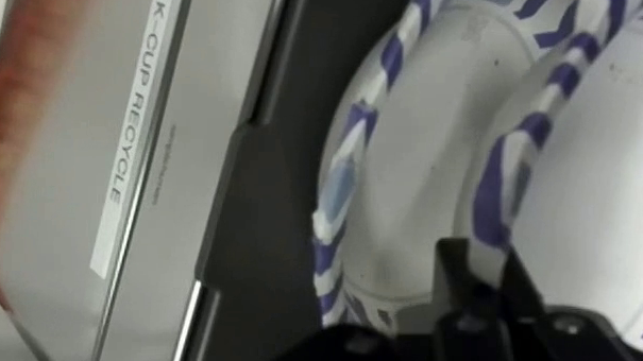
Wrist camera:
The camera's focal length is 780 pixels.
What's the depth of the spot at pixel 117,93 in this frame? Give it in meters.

0.270m

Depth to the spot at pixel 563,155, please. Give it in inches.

7.8in

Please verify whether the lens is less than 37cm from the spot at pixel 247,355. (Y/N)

Y

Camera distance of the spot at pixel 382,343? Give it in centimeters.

12.0cm

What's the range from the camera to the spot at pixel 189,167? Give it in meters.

0.231m

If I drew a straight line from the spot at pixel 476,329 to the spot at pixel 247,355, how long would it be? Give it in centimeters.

12.0cm

